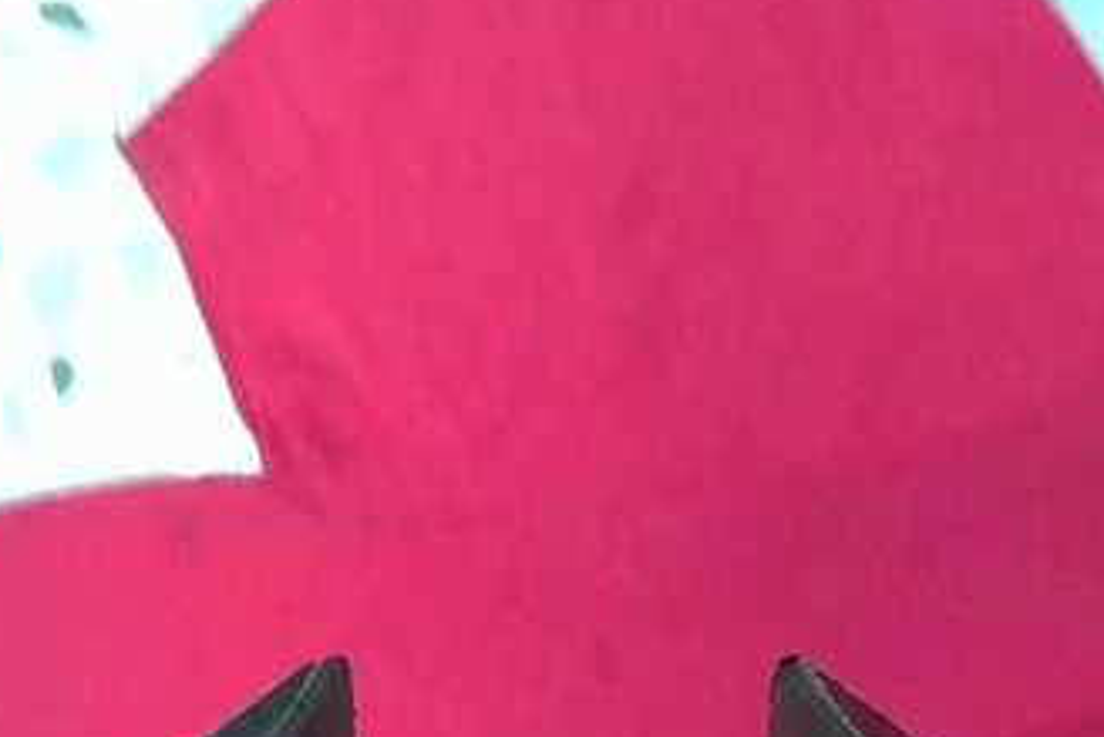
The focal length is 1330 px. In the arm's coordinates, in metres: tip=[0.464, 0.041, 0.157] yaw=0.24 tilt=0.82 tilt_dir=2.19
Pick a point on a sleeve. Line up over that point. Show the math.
Sleeve: pixel (711, 213)
Where the gripper would land: (810, 539)
Gap right in the picture ≈ -0.021 m
Gap up in the picture ≈ 0.068 m
Picture right, in the arm's axes = (cos(yaw), sin(yaw)) = (cos(0.24), sin(0.24)) = (0.971, 0.238)
Picture up, in the arm's axes = (-sin(yaw), cos(yaw)) = (-0.238, 0.971)
Move = gap right × picture right + gap up × picture up = -0.021 × (0.971, 0.238) + 0.068 × (-0.238, 0.971) = (-0.037, 0.061) m
Goal = tip + move = (0.464, 0.041) + (-0.037, 0.061) = (0.427, 0.102) m
Distance to move = √((-0.037)² + 0.061²) = 0.071 m
Lined up already (within 0.02 m)? 0.071 ≥ 0.02, so no
